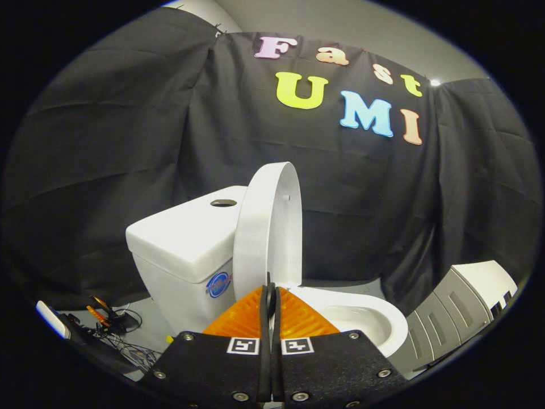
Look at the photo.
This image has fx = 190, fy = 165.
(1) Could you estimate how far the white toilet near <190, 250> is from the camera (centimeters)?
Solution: 14.9 centimeters
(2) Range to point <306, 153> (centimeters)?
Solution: 97.2 centimeters
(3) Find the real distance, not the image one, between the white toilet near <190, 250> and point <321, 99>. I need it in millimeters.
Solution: 1154 millimeters
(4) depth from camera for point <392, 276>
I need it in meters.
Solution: 1.094 meters
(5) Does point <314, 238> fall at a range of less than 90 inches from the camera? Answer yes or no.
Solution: yes
